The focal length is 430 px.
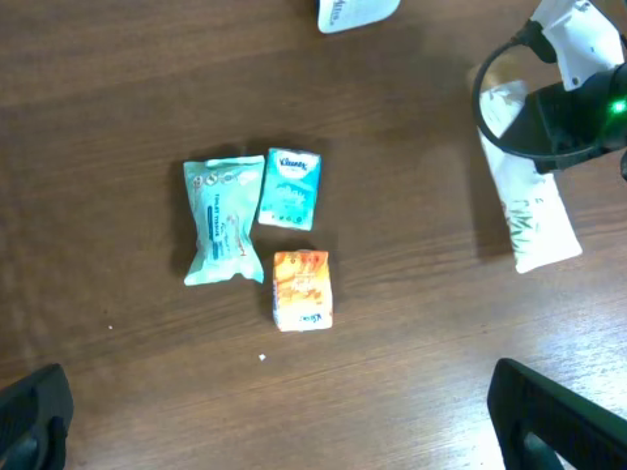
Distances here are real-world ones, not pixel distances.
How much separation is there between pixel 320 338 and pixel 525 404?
1.160 feet

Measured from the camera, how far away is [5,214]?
39.7 centimetres

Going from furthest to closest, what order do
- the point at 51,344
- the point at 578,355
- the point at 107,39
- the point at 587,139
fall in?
1. the point at 578,355
2. the point at 107,39
3. the point at 51,344
4. the point at 587,139

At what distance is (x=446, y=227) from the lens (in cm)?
45.6

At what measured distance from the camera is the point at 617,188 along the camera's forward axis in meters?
0.49

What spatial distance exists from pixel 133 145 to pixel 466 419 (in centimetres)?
44.1

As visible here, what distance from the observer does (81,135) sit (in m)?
0.41

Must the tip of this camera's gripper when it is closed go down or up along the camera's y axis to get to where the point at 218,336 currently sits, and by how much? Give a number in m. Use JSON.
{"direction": "down", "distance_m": 0.067}

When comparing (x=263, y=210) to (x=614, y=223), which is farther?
(x=614, y=223)

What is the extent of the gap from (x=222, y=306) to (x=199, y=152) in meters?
0.16

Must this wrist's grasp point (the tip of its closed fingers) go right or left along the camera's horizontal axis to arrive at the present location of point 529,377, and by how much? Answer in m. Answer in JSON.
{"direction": "right", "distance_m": 0.049}

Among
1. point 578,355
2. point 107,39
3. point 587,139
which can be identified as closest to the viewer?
point 587,139

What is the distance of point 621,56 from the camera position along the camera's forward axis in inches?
13.37

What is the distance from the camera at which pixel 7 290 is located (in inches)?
15.42

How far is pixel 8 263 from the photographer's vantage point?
39.4 cm

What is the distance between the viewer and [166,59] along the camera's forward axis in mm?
432

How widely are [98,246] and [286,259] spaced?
7.41 inches

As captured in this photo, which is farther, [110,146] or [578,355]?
[578,355]

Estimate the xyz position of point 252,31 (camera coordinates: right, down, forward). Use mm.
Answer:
(-65, -216, 446)

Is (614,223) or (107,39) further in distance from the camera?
(614,223)

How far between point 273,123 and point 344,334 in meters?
0.23

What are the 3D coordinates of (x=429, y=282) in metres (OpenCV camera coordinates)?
(0.119, 0.049, 0.449)

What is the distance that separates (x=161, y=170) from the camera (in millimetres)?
422

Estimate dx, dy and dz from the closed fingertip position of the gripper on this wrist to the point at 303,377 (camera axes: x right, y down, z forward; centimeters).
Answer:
(-0.3, 10.9, 32.9)

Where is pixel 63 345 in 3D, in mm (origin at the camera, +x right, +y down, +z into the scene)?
(-244, 108, 395)

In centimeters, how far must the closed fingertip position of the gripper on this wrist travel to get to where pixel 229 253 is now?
29.6

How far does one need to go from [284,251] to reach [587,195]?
33.7 centimetres
